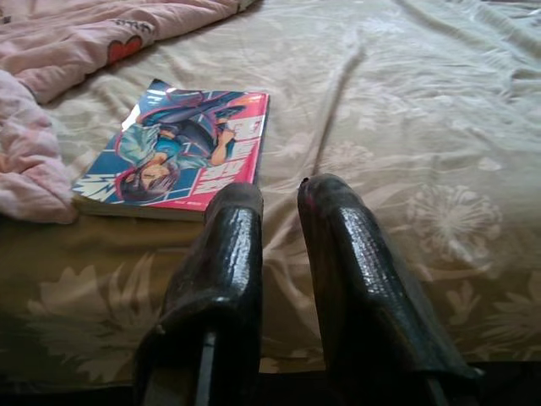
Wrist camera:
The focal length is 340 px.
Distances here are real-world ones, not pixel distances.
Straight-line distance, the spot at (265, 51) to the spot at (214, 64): 0.10 m.
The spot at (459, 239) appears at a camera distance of 0.29 m.
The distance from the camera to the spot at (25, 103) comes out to 0.33 m.
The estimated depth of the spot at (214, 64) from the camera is 0.51 m.
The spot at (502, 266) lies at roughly 0.29 m from the camera.
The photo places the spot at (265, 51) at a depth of 0.55 m.
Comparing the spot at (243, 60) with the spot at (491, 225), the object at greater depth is the spot at (243, 60).
